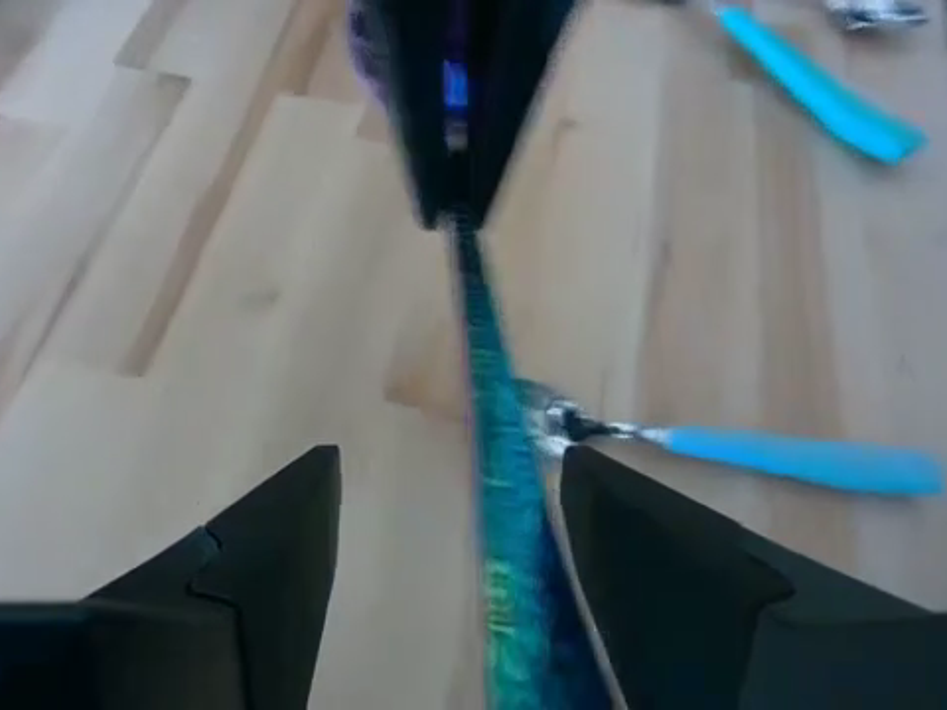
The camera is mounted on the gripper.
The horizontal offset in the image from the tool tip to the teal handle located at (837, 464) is 140 millimetres to the right.
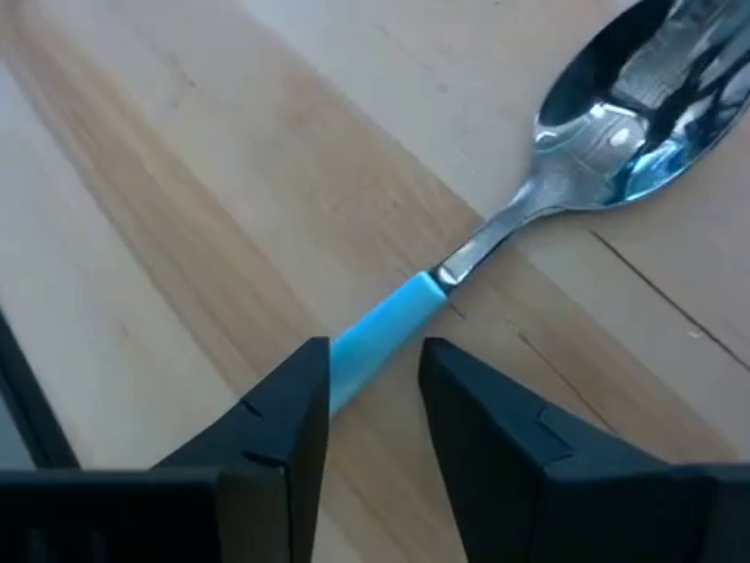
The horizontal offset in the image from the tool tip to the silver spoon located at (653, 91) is 38 millimetres to the right.
